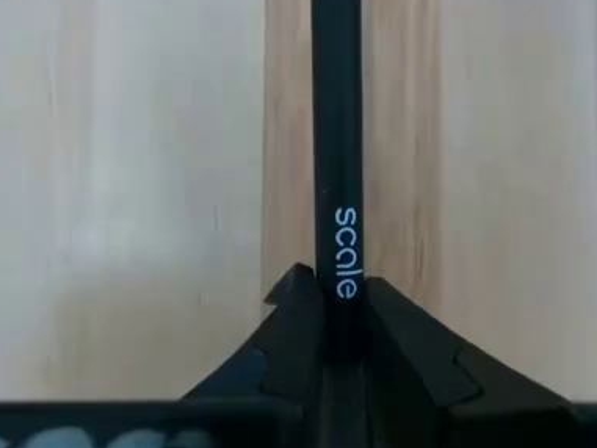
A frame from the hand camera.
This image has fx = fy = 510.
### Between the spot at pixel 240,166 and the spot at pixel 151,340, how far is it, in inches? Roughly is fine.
2 in

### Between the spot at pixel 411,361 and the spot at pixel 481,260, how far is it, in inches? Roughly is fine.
3 in

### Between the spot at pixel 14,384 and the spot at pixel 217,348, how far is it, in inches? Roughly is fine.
2 in

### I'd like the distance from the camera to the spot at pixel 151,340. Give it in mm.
125 mm

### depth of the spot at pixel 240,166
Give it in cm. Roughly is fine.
13 cm

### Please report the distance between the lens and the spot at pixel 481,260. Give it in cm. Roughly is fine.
13 cm

